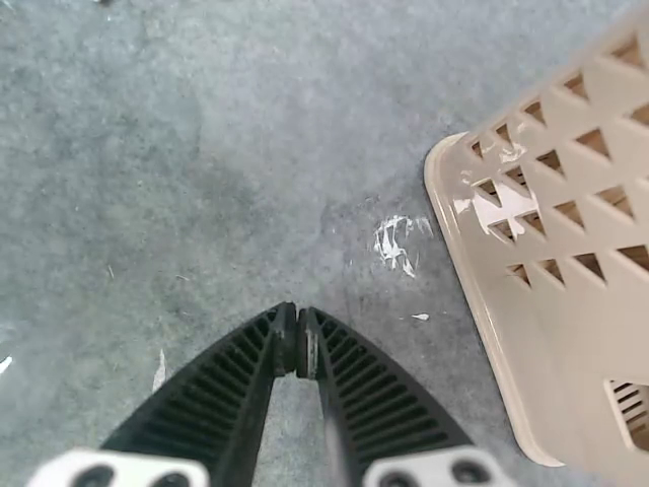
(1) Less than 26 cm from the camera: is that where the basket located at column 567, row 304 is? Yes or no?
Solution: Yes.
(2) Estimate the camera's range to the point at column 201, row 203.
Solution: About 17.0 cm.
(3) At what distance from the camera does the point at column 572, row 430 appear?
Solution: About 15.8 cm.
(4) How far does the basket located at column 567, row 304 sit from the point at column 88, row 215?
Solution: About 16.1 cm.
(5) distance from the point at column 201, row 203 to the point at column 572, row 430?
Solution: About 15.4 cm.
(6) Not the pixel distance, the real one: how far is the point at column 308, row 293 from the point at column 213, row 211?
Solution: About 4.8 cm.
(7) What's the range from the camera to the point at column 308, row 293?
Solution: About 17.6 cm.
